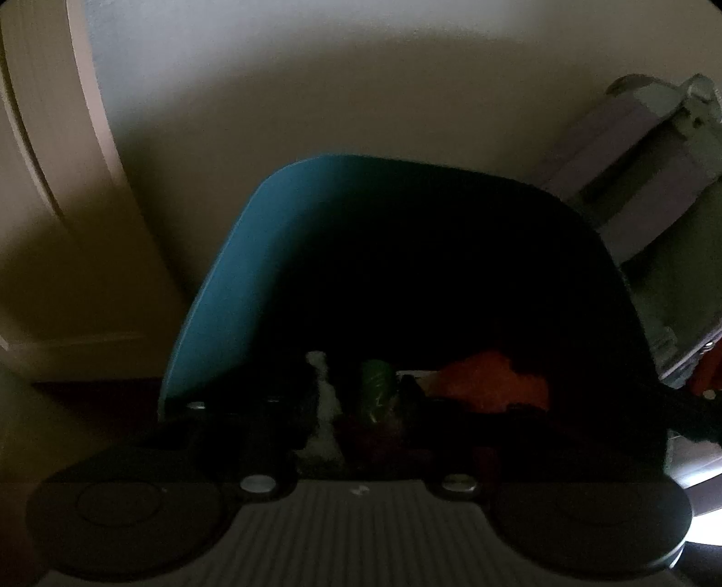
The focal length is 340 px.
How much distance lies between the teal bin at <225, 289> and pixel <375, 77>, point to point? A rough figure will do. -> 33 cm or so.
camera to the teal bin at <225, 289> distance pls
A rough figure will do. -> 15 cm or so.
Okay, how far behind pixel <392, 31> does pixel <375, 77> sit? A rough figure will do. -> It's 5 cm deeper.
